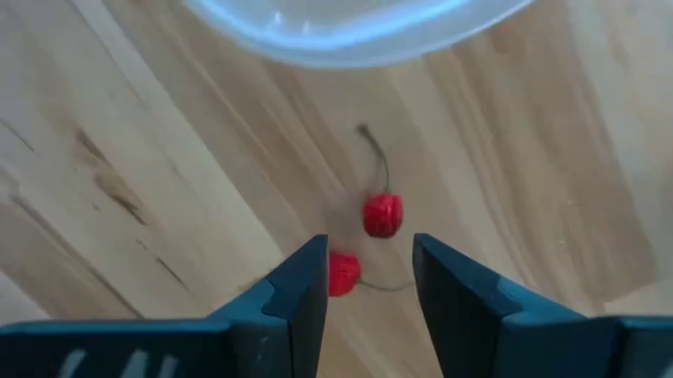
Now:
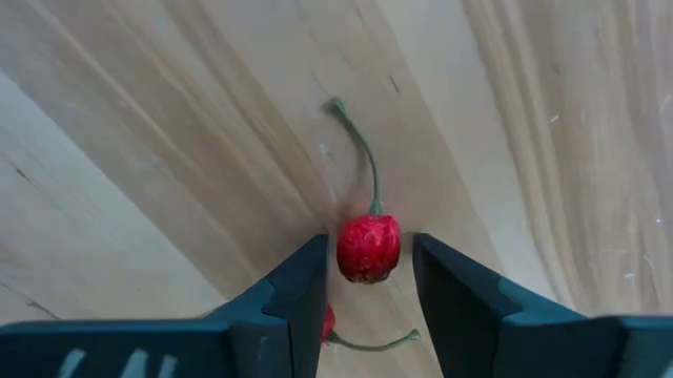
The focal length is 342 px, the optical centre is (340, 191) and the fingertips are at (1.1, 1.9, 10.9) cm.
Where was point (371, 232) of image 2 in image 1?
[385, 205]
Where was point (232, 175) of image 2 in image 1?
[298, 170]
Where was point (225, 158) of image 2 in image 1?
[295, 158]
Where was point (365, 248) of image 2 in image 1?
[380, 215]
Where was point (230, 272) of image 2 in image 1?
[290, 233]
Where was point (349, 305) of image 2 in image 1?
[370, 255]
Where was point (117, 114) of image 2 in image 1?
[231, 126]
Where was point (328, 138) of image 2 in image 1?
[358, 147]
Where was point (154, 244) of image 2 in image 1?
[242, 215]
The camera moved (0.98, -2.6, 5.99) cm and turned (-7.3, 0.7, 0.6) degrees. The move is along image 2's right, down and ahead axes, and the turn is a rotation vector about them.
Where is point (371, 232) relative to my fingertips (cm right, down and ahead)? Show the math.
In image 1: (385, 205)
Lens distortion: small
Without the rotation = (385, 205) rotated by (7.3, -0.7, -0.6) degrees = (381, 161)
Disparity in y = 161 - 232 = -71 px
Pixels from centre = 161 - 191 = -30 px
Depth = (focal length * move down - pixels from centre * move ahead) / disparity = (342 * (-2.6) - (-30) * 5.99) / (-71) = (-889.2 - (-179.7)) / (-71) = -709.5 / (-71) = 10.0 cm
Right of the camera = (x - centre x) * depth / focal length = (371 - 340) * 10.0 / 342 = 0.9 cm
Down from the camera = (y - centre y) * depth / focal length = (232 - 191) * 10.0 / 342 = 1.2 cm
Offset = (right, down, depth) - fingertips = (0.9, 1.2, 10.0) - (1.1, 1.9, 10.9) = (-0.2, -0.7, -0.9) cm
Between the fingers? yes
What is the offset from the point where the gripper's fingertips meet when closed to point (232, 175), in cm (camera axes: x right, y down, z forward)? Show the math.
In image 1: (298, 170)
Lens distortion: small
Without the rotation = (298, 170) rotated by (7.3, -0.7, -0.6) degrees = (293, 126)
Disparity in x = 293 - 232 = 61 px
Pixels from centre = 293 - 340 = -47 px
Depth = (focal length * move right - pixels from centre * move ahead) / disparity = (342 * 0.98 - (-47) * 5.99) / 61 = (335.16 - (-281.53)) / 61 = 616.69 / 61 = 10.1 cm
Right of the camera = (x - centre x) * depth / focal length = (232 - 340) * 10.1 / 342 = -3.2 cm
Down from the camera = (y - centre y) * depth / focal length = (175 - 191) * 10.1 / 342 = -0.5 cm
Offset = (right, down, depth) - fingertips = (-3.2, -0.5, 10.1) - (1.1, 1.9, 10.9) = (-4.3, -2.4, -0.8) cm
Between the fingers? no
